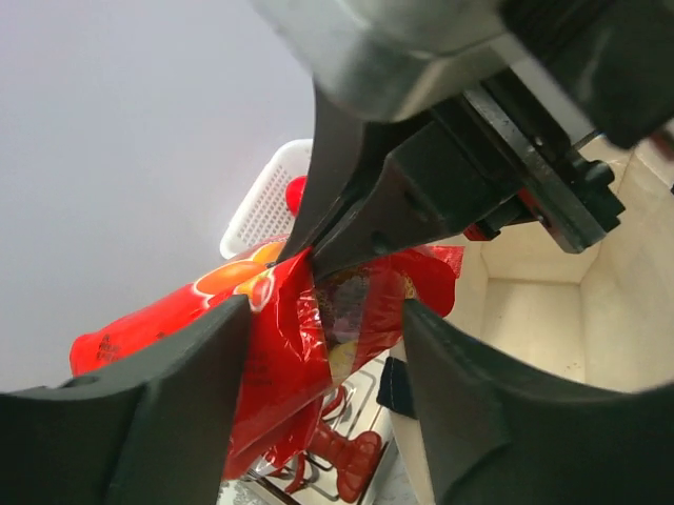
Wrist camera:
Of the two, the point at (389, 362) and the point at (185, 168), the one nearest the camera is the point at (389, 362).
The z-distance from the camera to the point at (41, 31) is 0.431 m.
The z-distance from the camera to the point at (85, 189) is 0.491 m.
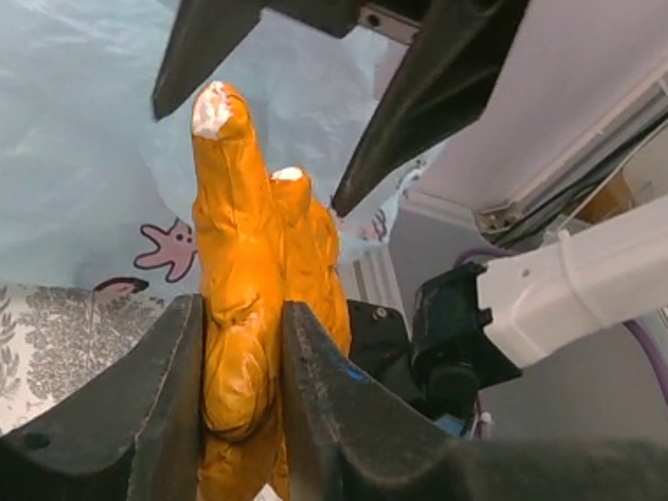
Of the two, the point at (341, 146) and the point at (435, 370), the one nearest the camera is the point at (341, 146).
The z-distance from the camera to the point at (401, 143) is 0.237 m.
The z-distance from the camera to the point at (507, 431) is 0.672 m.
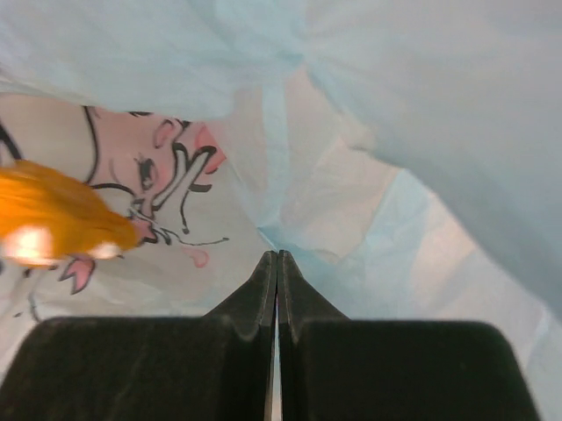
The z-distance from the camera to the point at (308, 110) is 0.219 m.
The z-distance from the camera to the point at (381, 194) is 0.229 m.
